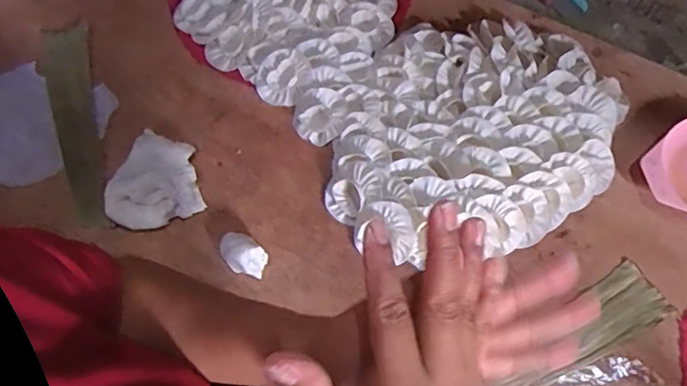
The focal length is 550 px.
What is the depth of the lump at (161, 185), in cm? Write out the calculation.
Edges: (104, 206), (207, 206)
Real span ~ 11.8 cm
Span in pixels = 207 - 104 = 103 px
Distance = focal length * real span / span in pixels = 550 * 11.8 / 103 = 63.0 cm
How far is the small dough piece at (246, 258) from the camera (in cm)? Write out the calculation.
Edges: (219, 244), (267, 263)
Real span ~ 5.8 cm
Span in pixels = sqrt((267 - 219)**2 + (263 - 244)**2) = 52 px
Distance = focal length * real span / span in pixels = 550 * 5.8 / 52 = 61.3 cm
